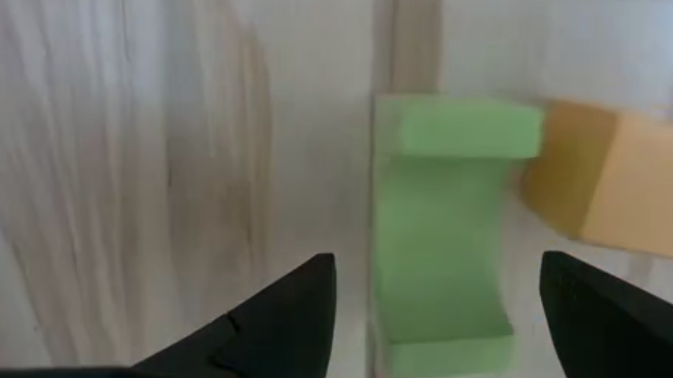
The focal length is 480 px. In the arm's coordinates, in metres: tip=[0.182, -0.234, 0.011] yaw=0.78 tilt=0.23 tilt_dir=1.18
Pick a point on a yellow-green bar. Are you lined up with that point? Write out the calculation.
Yellow-green bar: pixel (442, 254)
Going straight down, the gripper lands at: (432, 266)
Offset right in the picture ≈ 0.003 m
Offset up in the picture ≈ 0.001 m
Picture right, in the arm's axes = (cos(yaw), sin(yaw)) = (cos(0.78), sin(0.78)) = (0.711, 0.703)
Picture up, in the arm's axes = (-sin(yaw), cos(yaw)) = (-0.703, 0.711)
Move = offset right × picture right + offset up × picture up = 0.003 × (0.711, 0.703) + 0.001 × (-0.703, 0.711) = (0.001, 0.003) m
Target = tip + move = (0.182, -0.234) + (0.001, 0.003) = (0.183, -0.231) m
Length of the move = √(0.001² + 0.003²) = 0.003 m
Lined up (within 0.02 m)? 0.003 < 0.02, so yes
